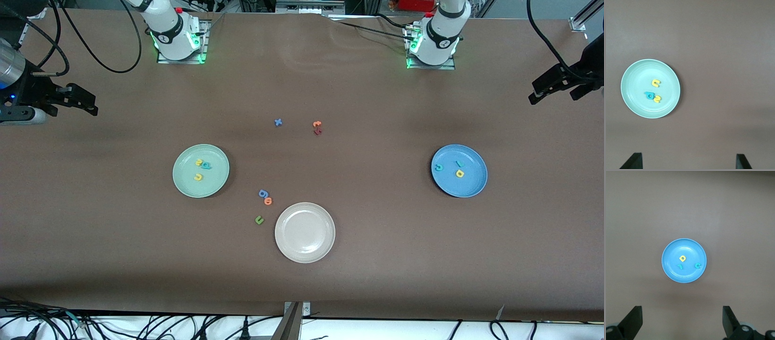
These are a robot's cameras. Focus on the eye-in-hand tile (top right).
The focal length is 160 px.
Estimate the straight-line distance from the gripper tips to the green plate seen at 650,89. Answer in centimeters.
=> approximately 42.7 cm
